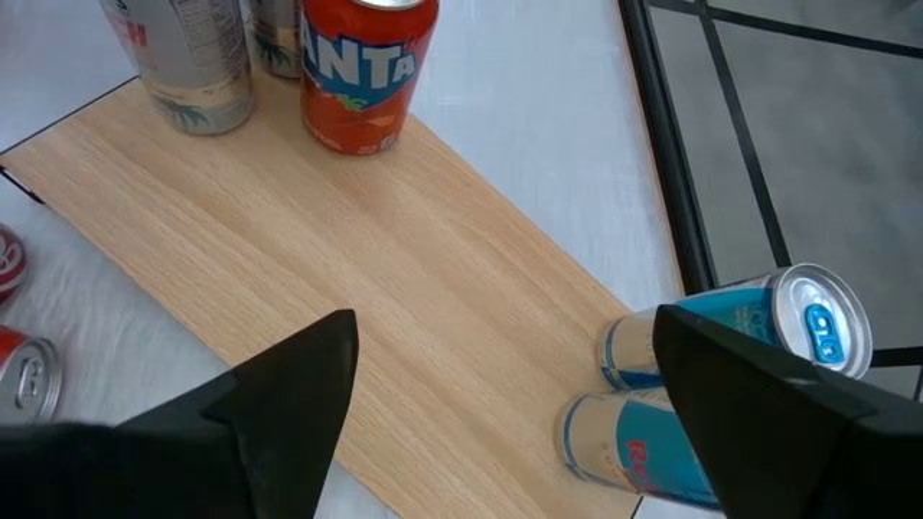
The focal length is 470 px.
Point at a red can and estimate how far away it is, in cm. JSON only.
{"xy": [367, 36], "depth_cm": 20.9}
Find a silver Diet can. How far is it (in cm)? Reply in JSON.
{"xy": [793, 307], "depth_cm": 19.9}
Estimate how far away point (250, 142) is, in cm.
29.2
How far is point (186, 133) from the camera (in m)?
0.279
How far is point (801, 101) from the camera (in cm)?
195.9
